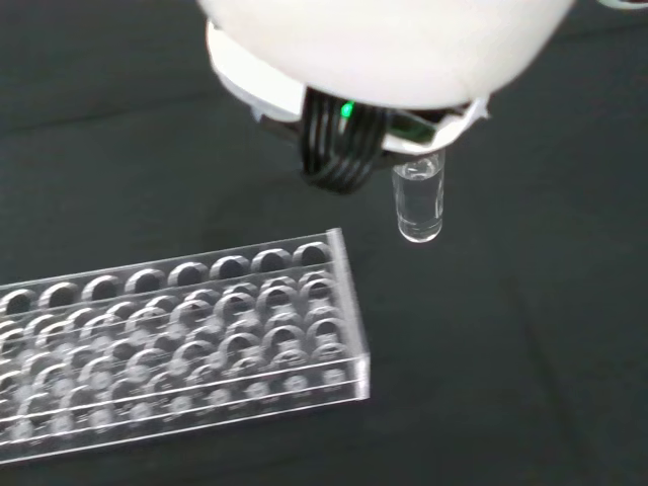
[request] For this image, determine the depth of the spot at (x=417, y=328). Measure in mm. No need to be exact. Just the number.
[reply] 406
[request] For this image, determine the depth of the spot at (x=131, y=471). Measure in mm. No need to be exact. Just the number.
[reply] 366
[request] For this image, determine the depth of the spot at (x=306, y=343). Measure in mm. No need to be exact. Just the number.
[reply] 392
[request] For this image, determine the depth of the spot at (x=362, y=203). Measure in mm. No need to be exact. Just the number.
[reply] 459
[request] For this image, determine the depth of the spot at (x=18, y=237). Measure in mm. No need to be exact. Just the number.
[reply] 455
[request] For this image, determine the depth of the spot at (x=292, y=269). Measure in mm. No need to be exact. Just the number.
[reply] 424
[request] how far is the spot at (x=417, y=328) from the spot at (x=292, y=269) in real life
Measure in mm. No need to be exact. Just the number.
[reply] 93
